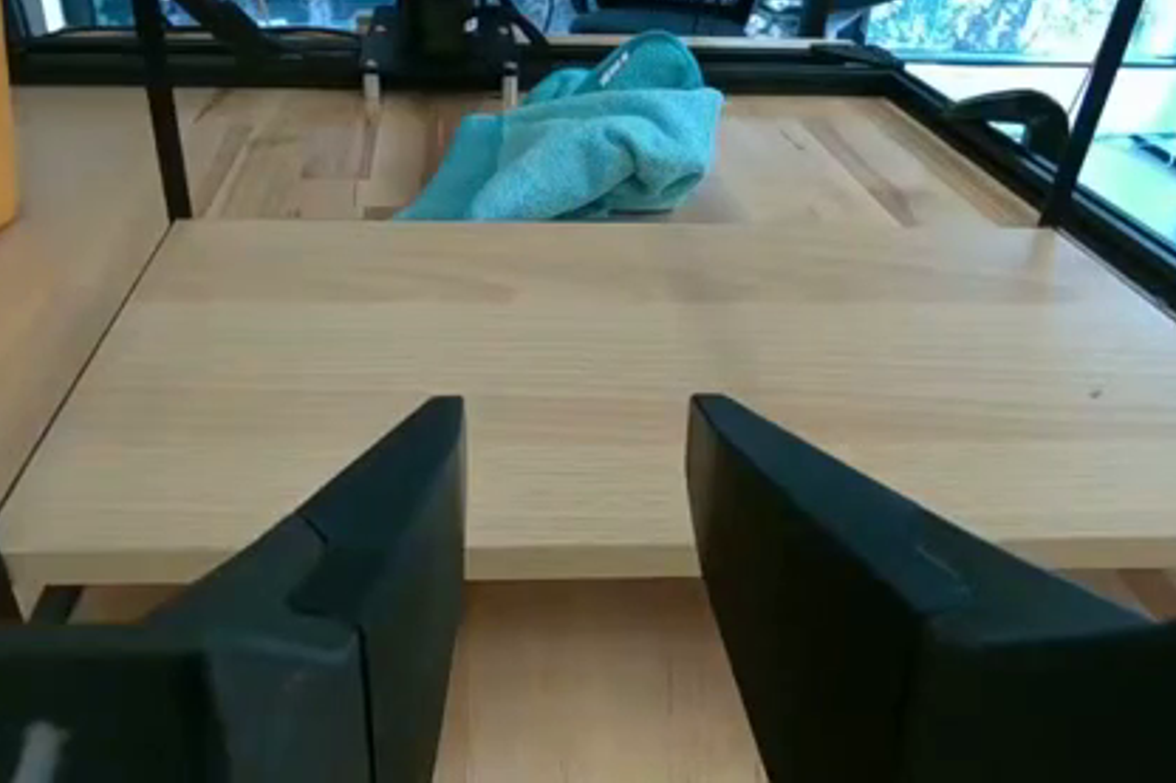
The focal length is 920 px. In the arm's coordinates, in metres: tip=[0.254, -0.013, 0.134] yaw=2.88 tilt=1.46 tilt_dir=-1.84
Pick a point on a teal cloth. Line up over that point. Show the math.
Teal cloth: at (600, 151)
Where the gripper would land: below the image
Offset right in the image: about 0.045 m
Offset up in the image: about 0.370 m
Image right, in the arm's axes = (cos(yaw), sin(yaw)) = (cos(2.88), sin(2.88)) = (-0.966, 0.259)
Image up, in the arm's axes = (-sin(yaw), cos(yaw)) = (-0.259, -0.966)
Move = offset right * image right + offset up * image up = 0.045 * (-0.966, 0.259) + 0.370 * (-0.259, -0.966) = (-0.139, -0.346) m
New position = tip + move = (0.254, -0.013) + (-0.139, -0.346) = (0.115, -0.359) m
Distance to move = sqrt((-0.139)^2 + (-0.346)^2) = 0.373 m
Lined up already (within 0.02 m)? 0.373 >= 0.02, so no
